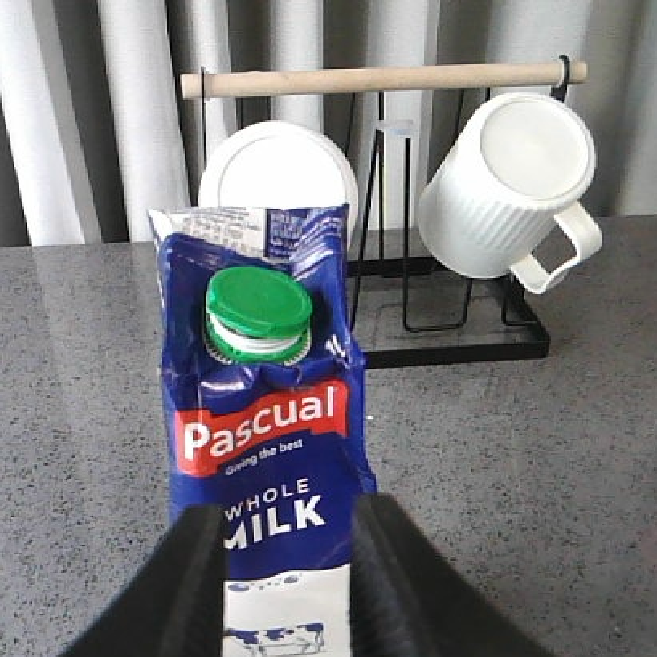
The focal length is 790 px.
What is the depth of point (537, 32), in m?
0.600
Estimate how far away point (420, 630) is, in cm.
7.8
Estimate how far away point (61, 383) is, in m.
0.502
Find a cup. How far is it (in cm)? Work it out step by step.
Pixel: (511, 180)
Edges: (474, 277), (577, 116)
Span in the image = √((577 − 474)² + (277 − 116)²) = 191 px
True span ≈ 11.1 cm
Depth = focal length × true span / span in the image = 790 × 11.1 / 191 = 45.9 cm
